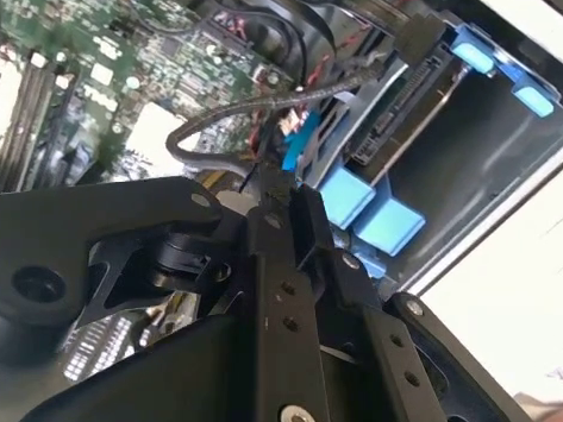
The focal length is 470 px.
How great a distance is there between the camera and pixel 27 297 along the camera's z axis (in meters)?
0.067

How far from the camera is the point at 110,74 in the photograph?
33.9cm

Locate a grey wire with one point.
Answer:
(245, 105)

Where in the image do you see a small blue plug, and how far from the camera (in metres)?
[291, 147], 0.258 metres

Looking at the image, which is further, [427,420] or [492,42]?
[492,42]

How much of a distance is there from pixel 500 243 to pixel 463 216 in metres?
0.208

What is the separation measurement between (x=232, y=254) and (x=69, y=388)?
2.07 inches

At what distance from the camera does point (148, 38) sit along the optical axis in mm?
324

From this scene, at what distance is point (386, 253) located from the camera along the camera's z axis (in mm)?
241

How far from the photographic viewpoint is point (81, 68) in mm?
338

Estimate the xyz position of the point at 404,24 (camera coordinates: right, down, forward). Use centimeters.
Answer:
(3.5, -5.4, 13.6)

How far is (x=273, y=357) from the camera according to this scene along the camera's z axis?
7.3cm

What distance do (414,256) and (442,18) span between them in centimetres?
11.7

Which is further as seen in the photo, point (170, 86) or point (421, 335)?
point (170, 86)

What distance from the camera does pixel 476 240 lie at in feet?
0.711

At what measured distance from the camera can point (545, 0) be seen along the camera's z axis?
0.161m

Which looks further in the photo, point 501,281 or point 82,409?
point 501,281

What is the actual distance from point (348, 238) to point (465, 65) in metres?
0.096

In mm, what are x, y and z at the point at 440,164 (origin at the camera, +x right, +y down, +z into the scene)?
(92, -27, 275)
